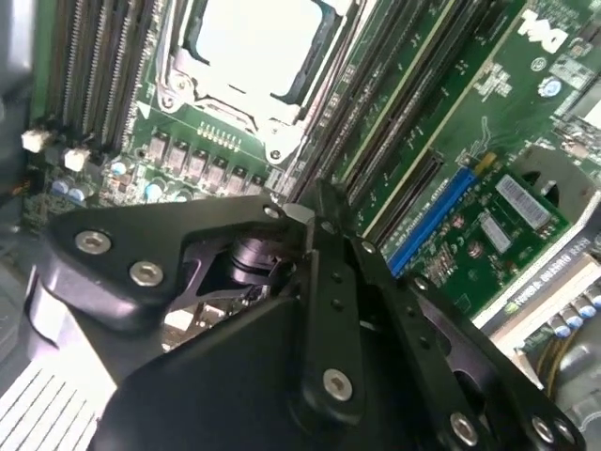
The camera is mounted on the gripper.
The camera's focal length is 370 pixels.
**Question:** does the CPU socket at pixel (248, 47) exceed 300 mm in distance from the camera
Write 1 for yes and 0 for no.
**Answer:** 0

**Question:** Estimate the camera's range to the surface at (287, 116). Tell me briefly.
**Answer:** I'd say 168 mm.

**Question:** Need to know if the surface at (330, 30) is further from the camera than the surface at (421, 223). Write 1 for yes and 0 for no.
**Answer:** 0

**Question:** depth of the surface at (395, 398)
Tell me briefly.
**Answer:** It's about 74 mm away.

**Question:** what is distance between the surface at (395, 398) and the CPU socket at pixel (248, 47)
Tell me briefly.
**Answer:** ~140 mm

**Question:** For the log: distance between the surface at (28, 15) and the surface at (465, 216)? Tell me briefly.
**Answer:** Best guess: 210 mm.

